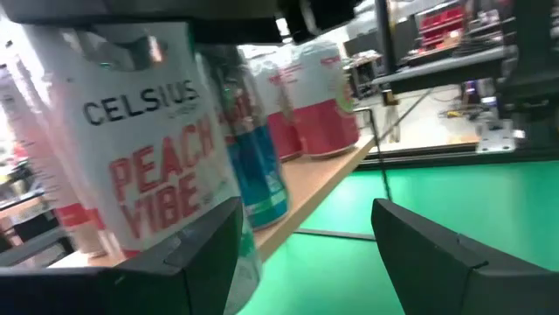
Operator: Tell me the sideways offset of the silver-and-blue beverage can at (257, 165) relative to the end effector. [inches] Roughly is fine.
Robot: left: 1
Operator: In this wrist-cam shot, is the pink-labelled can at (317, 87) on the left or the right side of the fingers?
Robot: right
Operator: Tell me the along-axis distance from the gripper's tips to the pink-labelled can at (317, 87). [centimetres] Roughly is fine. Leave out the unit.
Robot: 18
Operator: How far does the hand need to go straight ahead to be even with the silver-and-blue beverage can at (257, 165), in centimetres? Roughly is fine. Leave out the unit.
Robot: 7
